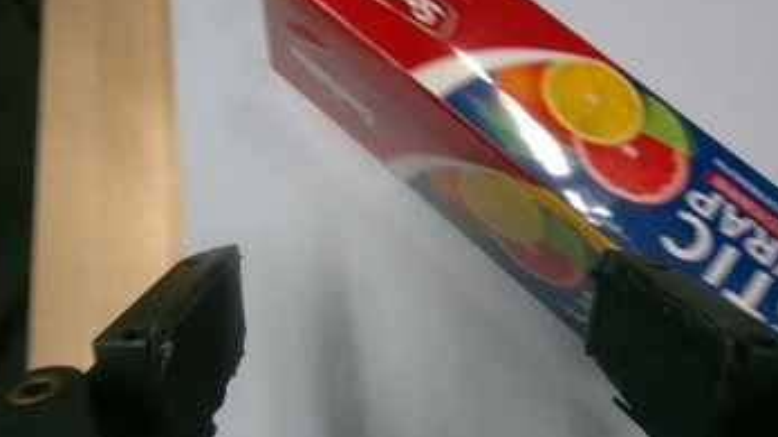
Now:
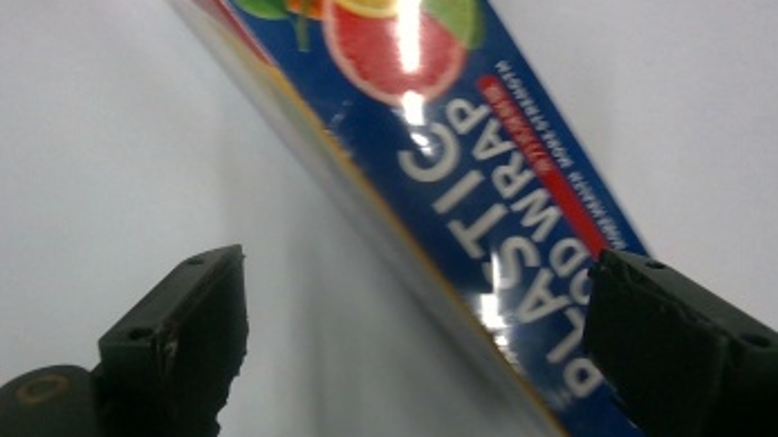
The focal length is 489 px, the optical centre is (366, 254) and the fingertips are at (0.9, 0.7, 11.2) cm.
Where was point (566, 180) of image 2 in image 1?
out of view
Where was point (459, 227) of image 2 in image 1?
[733, 295]
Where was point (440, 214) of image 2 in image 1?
[714, 286]
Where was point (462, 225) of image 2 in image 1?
[735, 293]
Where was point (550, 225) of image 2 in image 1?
out of view
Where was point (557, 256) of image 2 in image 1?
out of view
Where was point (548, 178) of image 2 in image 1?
out of view
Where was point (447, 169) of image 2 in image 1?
[704, 247]
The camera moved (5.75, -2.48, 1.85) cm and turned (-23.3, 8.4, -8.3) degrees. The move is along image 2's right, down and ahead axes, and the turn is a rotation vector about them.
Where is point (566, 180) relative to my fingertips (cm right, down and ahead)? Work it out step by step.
In image 1: out of view, so can't triangulate
Depth ≈ 12.7 cm
Right of the camera = (x - centre x) × depth / focal length = (566 - 366) × 12.7 / 489 = 5.2 cm
Down from the camera = (y - centre y) × depth / focal length = (180 - 254) × 12.7 / 489 = -1.9 cm
From the fingertips = (right, down, depth) - fingertips = (5.2, -1.9, 12.7) - (0.9, 0.7, 11.2) = (4.3, -2.6, 1.5) cm
Would closing now pinch that exact spot? no
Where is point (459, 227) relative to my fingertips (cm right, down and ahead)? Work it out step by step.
In image 1: (733, 295)
Lens distortion: small
Without the rotation = (733, 295) rotated by (23.3, -8.4, 8.3) degrees = (644, 142)
Parallax in x = 644 - 459 = 185 px
Pixels from centre = 644 - 366 = 278 px
Depth = (focal length × move right - pixels from centre × move ahead) / parallax = (489 × 5.75 - 278 × 1.85) / 185 = (2811.75 - 514.3) / 185 = 2297.45 / 185 = 12.4 cm
Right of the camera = (x - centre x) × depth / focal length = (459 - 366) × 12.4 / 489 = 2.4 cm
Down from the camera = (y - centre y) × depth / focal length = (227 - 254) × 12.4 / 489 = -0.7 cm
From the fingertips = (right, down, depth) - fingertips = (2.4, -0.7, 12.4) - (0.9, 0.7, 11.2) = (1.5, -1.4, 1.2) cm
Would closing now pinch that exact spot? no
